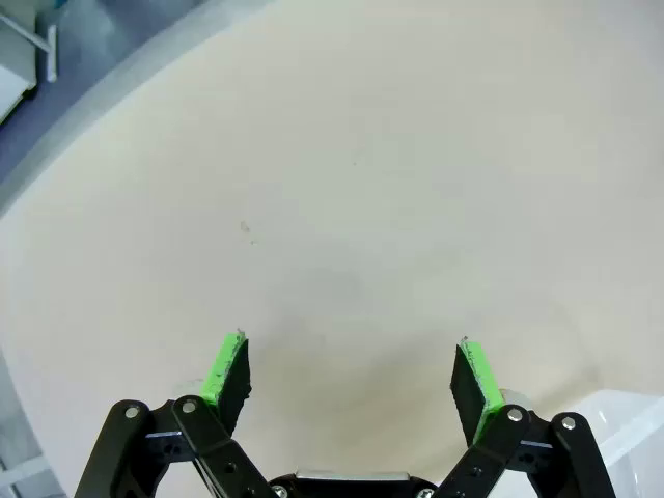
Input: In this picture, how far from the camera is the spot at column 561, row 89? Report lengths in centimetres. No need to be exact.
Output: ~23 cm
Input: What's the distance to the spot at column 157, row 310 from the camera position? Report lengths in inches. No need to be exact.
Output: ~10 in
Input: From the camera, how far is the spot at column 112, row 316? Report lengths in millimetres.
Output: ~262 mm
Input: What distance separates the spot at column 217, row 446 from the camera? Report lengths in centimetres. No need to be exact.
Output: ~8 cm
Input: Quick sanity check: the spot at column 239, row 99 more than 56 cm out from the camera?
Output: no
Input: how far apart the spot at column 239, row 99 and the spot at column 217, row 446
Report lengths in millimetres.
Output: ~248 mm
